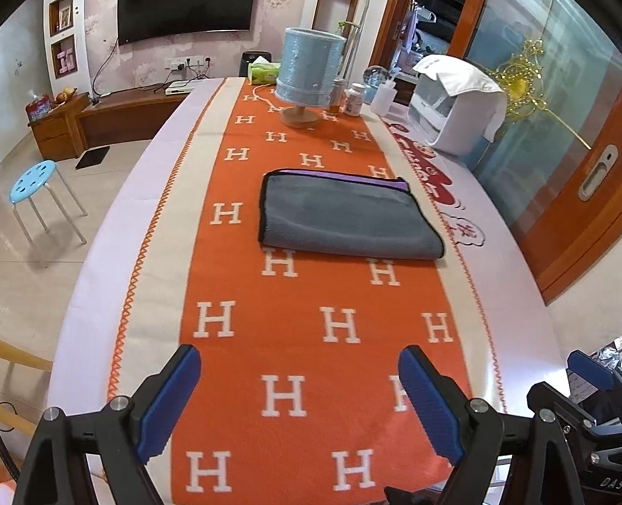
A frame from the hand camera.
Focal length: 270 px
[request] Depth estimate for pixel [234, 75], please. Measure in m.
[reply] Somewhere near 1.819 metres.
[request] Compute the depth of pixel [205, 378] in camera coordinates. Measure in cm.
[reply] I'd say 24.7 centimetres.
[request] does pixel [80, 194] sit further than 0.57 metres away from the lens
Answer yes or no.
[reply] yes
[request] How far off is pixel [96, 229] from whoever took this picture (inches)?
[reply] 46.4 inches.
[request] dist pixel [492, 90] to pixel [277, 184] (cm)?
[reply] ~64.5 centimetres
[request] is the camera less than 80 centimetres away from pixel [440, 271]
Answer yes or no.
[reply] yes
